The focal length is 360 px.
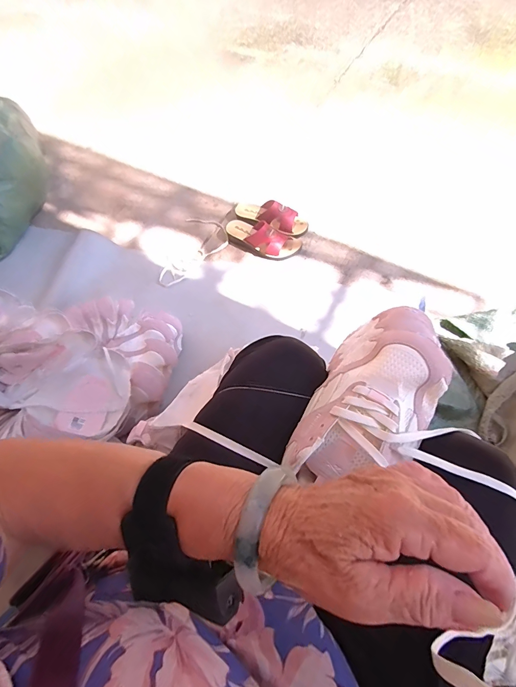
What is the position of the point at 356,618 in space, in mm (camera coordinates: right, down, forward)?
(42, 117, 155)

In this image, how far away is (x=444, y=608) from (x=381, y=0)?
2.40 meters

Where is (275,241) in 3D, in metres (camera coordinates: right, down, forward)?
(0.049, -0.282, 1.003)

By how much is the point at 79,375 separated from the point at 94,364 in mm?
34

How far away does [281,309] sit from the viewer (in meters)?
0.97

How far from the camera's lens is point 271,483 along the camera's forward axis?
201 mm

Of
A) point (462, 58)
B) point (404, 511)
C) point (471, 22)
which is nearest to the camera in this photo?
point (404, 511)

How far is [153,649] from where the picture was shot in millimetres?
207

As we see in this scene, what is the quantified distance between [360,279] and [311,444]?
2.437 feet

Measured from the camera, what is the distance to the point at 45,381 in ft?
2.20

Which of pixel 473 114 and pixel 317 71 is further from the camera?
pixel 317 71

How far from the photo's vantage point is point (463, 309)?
3.037ft

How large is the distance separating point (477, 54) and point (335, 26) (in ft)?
2.07

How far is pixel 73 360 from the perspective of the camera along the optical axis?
679mm

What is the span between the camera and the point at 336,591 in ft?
0.52

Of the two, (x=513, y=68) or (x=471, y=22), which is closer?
(x=513, y=68)

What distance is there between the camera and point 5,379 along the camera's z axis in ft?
2.33

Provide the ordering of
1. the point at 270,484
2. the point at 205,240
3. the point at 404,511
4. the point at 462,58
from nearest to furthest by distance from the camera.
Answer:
the point at 404,511 < the point at 270,484 < the point at 205,240 < the point at 462,58

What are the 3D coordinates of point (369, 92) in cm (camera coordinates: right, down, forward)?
(43.7, -99.0, 142.8)

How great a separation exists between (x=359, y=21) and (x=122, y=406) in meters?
1.99

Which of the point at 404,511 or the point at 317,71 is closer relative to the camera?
the point at 404,511

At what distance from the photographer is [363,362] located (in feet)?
1.23

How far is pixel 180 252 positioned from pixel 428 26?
159.6cm
